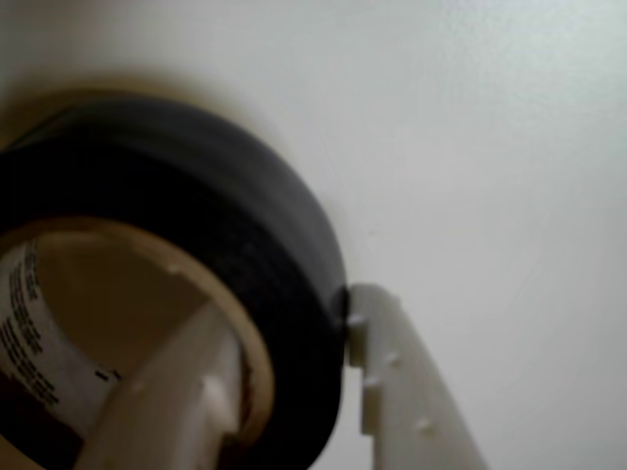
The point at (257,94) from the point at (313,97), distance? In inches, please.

0.9 inches.

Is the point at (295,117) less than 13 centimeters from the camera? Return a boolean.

True

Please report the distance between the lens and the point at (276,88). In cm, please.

9.4 centimeters.

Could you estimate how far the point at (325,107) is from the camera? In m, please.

0.095 meters.

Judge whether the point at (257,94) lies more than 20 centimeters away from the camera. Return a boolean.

False

